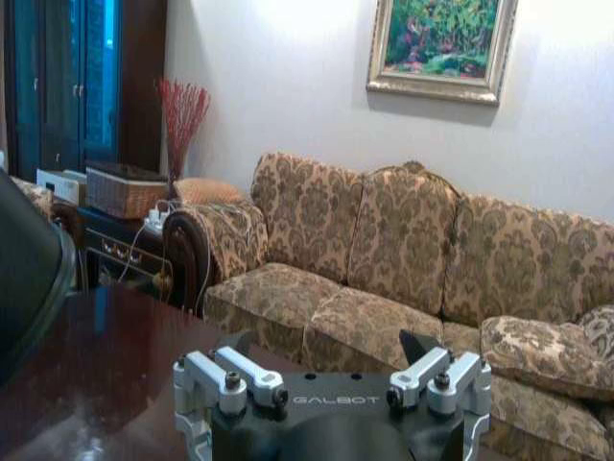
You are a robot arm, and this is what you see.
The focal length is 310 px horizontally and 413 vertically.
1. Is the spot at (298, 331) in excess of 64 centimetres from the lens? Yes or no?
yes
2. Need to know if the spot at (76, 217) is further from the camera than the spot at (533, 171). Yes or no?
no
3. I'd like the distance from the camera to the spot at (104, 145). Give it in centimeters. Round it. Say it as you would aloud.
two hundred fifty-two centimetres
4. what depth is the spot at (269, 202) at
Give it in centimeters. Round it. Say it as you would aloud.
two hundred six centimetres
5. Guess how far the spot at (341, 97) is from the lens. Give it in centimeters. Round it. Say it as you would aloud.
two hundred nineteen centimetres
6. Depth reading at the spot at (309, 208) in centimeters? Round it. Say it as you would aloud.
one hundred ninety-seven centimetres
